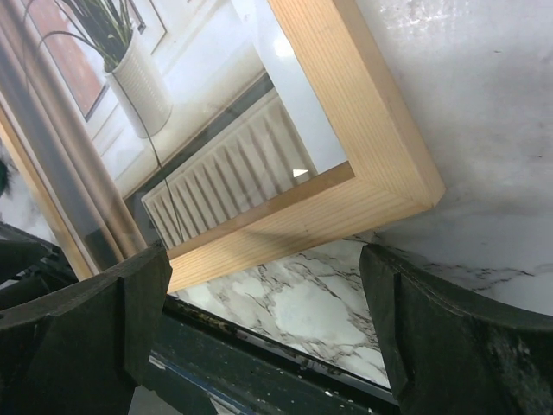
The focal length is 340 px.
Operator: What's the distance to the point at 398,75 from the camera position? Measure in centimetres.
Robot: roughly 12.1 centimetres
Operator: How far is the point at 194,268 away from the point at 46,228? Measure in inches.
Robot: roughly 11.8 inches
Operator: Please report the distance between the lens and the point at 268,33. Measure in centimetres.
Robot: roughly 13.6 centimetres
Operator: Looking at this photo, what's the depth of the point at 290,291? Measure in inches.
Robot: roughly 7.5 inches
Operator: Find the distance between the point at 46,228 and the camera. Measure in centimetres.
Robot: roughly 39.7 centimetres
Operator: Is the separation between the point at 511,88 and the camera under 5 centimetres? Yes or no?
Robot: no
